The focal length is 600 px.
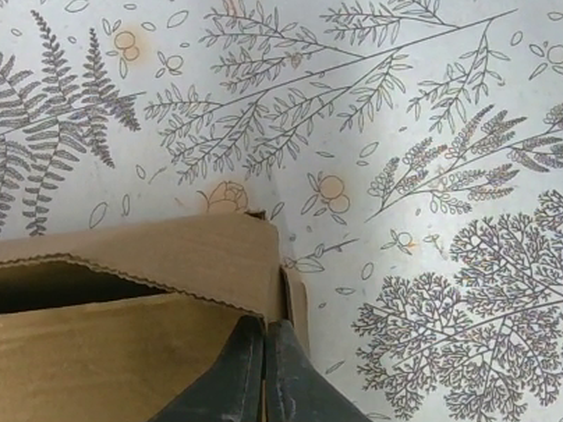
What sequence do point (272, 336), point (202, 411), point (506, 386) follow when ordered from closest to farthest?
point (202, 411), point (272, 336), point (506, 386)

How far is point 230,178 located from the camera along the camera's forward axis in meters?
0.26

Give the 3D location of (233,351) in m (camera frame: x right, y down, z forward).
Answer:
(-0.010, 0.028, 0.117)

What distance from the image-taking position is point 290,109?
0.844 feet

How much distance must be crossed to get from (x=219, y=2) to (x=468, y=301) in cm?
16.3

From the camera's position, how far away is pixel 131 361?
6.27 inches

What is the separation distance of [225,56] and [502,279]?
14.8cm

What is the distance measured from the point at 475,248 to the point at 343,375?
7.5 cm

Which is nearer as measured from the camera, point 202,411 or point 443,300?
point 202,411

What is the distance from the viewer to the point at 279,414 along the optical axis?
8.8cm

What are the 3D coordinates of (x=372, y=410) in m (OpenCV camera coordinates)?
(0.038, 0.082, 0.243)

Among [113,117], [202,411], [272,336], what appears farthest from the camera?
[113,117]

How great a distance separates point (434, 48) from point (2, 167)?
191 mm

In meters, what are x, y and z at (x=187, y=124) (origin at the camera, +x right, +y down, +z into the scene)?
(-0.040, -0.036, 0.259)

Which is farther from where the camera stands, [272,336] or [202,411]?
[272,336]

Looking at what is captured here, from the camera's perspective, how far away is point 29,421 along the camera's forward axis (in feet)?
0.52

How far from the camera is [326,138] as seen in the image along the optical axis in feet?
0.84

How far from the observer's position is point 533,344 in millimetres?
242

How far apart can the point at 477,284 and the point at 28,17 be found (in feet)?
0.73

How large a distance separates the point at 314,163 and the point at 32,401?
0.473ft

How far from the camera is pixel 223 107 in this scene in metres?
0.26

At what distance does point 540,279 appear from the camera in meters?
0.24

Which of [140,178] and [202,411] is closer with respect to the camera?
[202,411]
